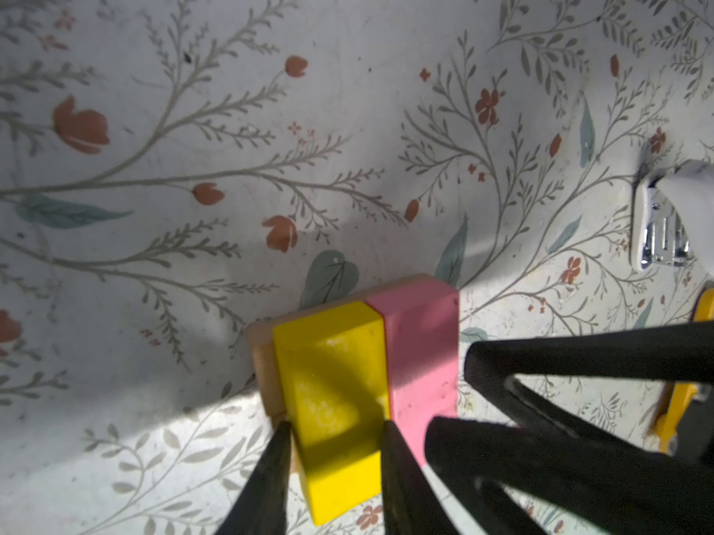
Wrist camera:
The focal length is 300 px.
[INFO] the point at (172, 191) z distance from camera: 8.1 cm.
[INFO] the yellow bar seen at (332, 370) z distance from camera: 8.3 cm.
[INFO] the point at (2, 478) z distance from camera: 7.6 cm.
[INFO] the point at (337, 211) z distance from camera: 10.6 cm.
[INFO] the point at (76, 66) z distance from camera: 6.7 cm.
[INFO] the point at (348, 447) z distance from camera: 9.1 cm.
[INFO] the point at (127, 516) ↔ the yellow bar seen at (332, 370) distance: 8.7 cm.
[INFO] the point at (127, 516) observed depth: 9.4 cm.
